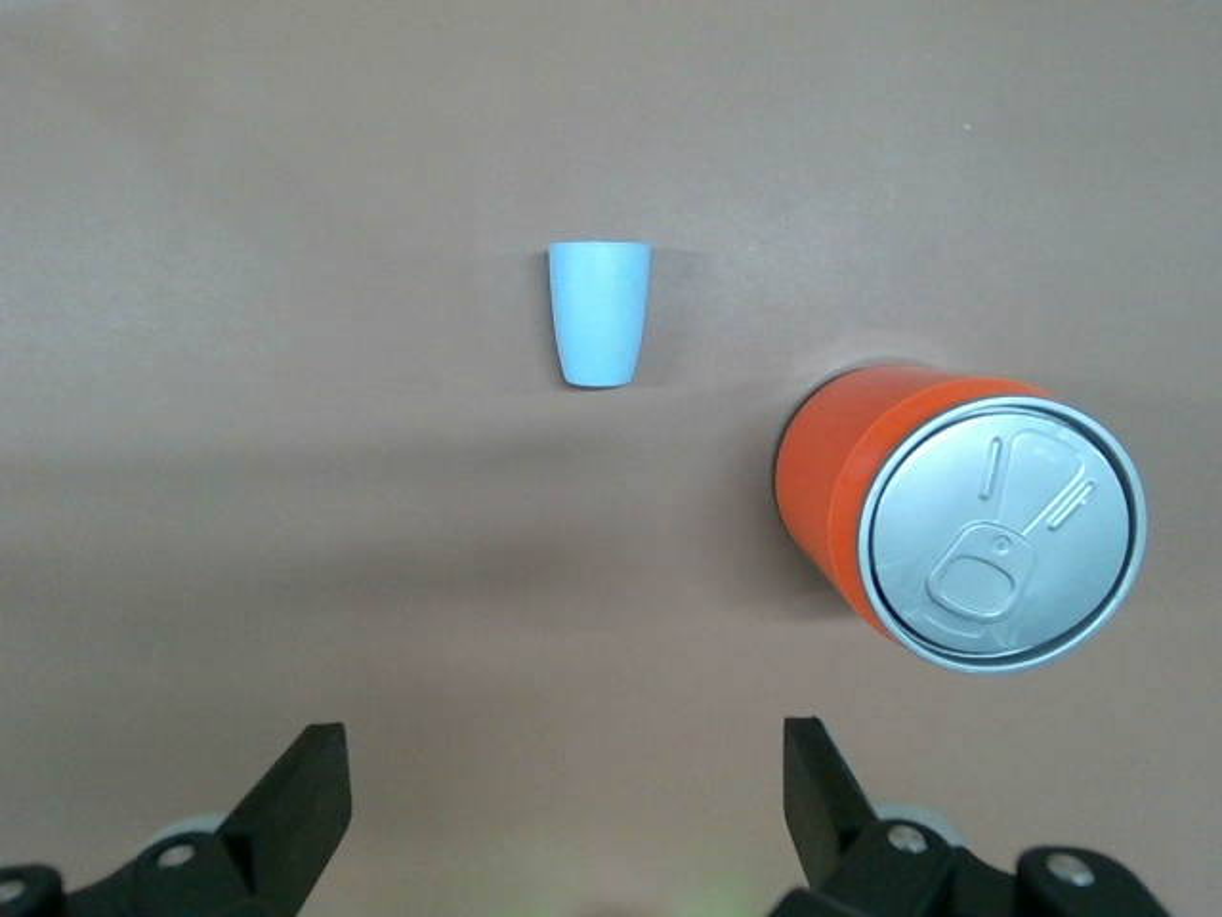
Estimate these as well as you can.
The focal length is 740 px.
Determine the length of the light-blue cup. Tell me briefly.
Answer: I make the light-blue cup about 10.7cm.
